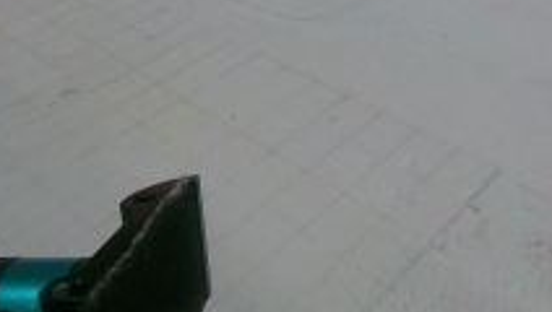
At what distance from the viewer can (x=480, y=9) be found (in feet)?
1.001

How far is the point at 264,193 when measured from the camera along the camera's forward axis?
217mm

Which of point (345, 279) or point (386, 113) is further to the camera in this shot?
point (386, 113)

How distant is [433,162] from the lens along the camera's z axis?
21.9 cm

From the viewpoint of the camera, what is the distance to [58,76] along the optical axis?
29.4cm

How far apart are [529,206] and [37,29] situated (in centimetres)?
27.4

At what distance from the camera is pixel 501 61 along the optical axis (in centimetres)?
26.7

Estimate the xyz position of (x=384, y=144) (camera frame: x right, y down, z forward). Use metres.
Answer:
(0.045, -0.005, 0.231)

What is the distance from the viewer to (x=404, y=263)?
18.4 cm

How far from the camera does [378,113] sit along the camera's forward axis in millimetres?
246

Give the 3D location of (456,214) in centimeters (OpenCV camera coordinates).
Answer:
(6.6, 2.1, 19.7)

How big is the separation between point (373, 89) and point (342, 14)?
74 mm

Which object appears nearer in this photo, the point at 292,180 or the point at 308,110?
the point at 292,180

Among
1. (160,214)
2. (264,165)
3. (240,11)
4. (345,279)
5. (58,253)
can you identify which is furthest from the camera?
(240,11)

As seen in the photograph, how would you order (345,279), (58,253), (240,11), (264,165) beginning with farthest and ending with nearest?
(240,11) → (264,165) → (58,253) → (345,279)

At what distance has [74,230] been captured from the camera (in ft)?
0.704

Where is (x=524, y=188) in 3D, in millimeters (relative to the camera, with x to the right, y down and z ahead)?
(94, 12, 203)

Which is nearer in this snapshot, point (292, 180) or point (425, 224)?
point (425, 224)

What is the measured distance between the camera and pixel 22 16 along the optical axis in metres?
0.347

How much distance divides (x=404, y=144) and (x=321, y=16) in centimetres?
11.4

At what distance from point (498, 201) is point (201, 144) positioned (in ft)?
0.401

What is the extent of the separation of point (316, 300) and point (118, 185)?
0.096 meters

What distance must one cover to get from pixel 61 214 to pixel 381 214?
119mm
